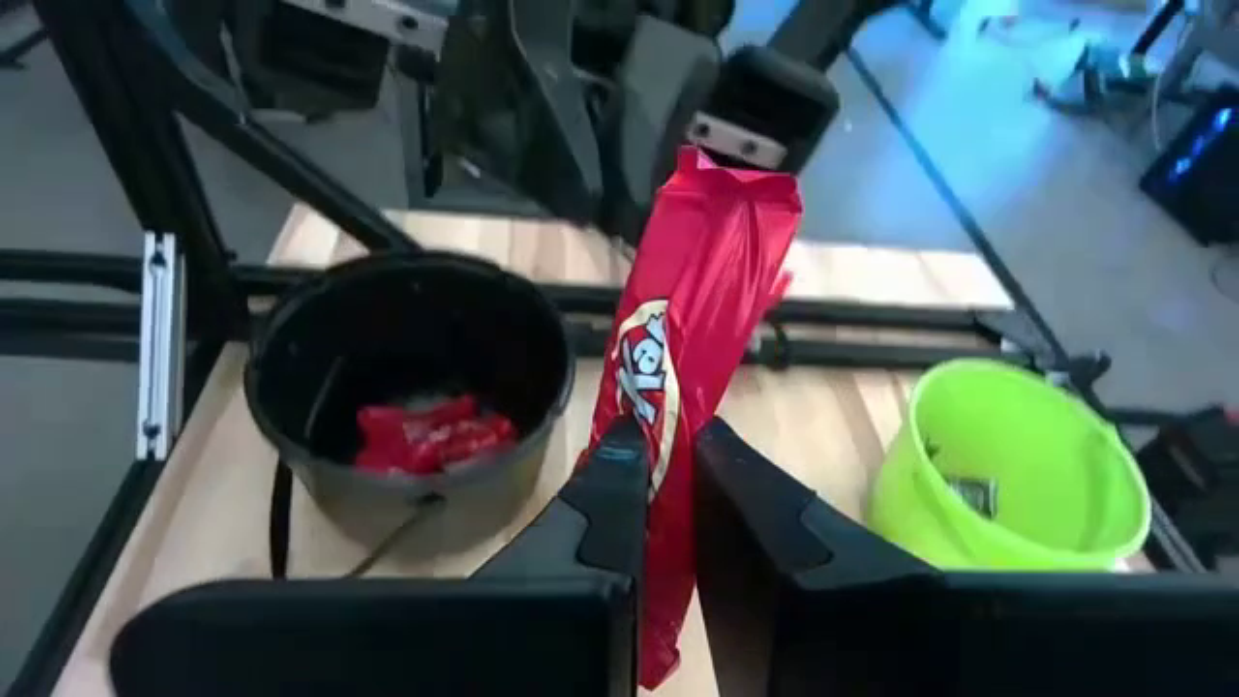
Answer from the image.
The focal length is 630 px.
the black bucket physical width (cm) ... 17.5
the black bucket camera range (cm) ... 43.8
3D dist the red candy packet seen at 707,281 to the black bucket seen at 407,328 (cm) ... 36.8
